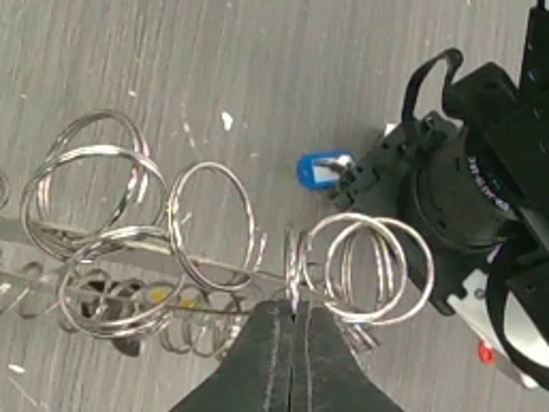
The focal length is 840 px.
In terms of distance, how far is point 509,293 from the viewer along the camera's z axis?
38.4 centimetres

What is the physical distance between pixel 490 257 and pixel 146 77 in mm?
211

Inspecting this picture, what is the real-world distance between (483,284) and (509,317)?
2.2 cm

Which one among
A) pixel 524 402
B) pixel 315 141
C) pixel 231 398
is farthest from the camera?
pixel 524 402

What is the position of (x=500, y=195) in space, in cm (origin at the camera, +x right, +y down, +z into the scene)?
(9.3, -0.4, 34.1)

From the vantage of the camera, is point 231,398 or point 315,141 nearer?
point 231,398

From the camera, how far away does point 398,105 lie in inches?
22.99

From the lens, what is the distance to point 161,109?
476 millimetres

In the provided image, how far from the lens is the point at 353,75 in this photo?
1.839 feet

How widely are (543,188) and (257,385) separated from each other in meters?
0.240

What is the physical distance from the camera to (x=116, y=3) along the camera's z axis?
1.514 feet

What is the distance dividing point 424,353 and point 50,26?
0.335 m

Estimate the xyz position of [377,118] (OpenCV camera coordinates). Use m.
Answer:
(0.070, -0.060, 0.572)

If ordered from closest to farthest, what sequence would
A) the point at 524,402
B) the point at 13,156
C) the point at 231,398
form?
the point at 231,398
the point at 13,156
the point at 524,402

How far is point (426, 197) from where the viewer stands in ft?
1.315

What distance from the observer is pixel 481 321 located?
43.0 cm

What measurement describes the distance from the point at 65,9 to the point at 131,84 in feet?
0.170

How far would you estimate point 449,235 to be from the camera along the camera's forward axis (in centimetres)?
39.4

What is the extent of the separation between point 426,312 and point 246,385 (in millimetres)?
509

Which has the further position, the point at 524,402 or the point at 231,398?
the point at 524,402

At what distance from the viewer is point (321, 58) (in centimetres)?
54.5

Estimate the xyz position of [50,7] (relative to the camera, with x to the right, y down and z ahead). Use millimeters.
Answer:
(-116, -103, 440)
